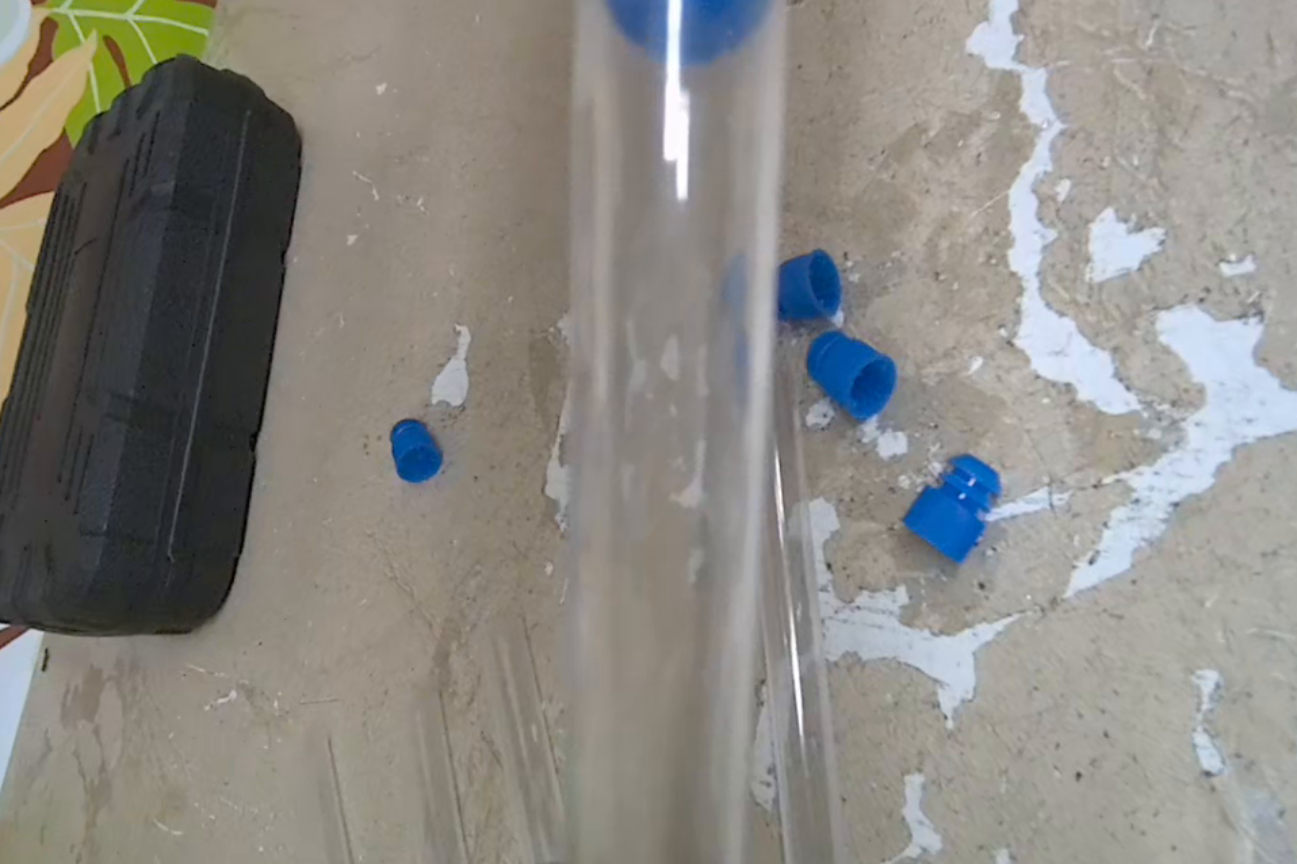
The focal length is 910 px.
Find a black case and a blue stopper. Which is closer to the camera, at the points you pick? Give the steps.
Black case: pixel (136, 406), depth: about 37.4 cm
Blue stopper: pixel (849, 367), depth: about 22.4 cm
Comparison: 22.4 < 37.4
Closer: blue stopper
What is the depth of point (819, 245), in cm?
25.5
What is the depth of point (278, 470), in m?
0.405
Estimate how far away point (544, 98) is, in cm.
34.8
